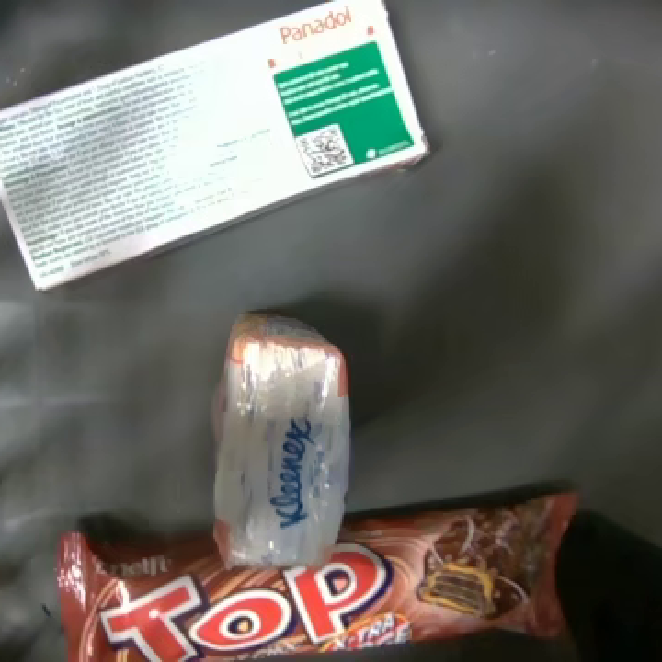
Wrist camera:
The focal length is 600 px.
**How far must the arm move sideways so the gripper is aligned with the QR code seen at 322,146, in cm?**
right: 1.6 cm

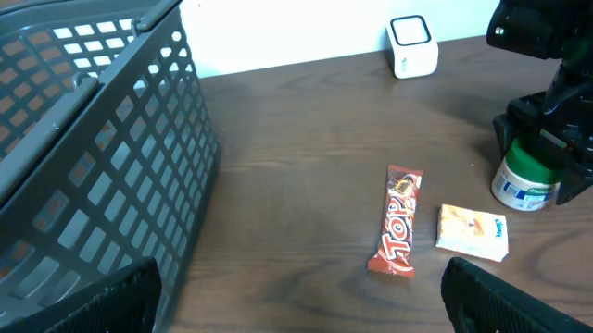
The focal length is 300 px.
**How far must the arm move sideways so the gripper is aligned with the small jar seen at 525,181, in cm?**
right: 27.4 cm

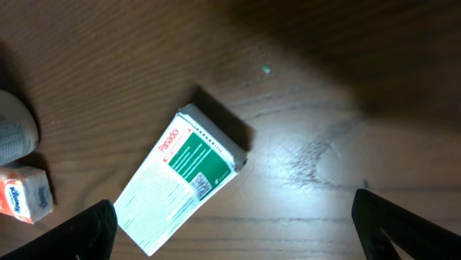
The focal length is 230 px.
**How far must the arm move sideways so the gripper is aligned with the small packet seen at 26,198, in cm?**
left: 19.3 cm

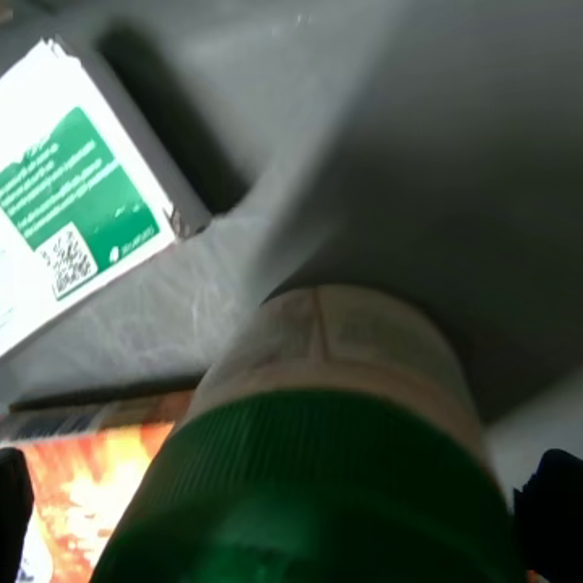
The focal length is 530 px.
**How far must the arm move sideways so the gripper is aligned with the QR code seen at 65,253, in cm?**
left: 5.0 cm

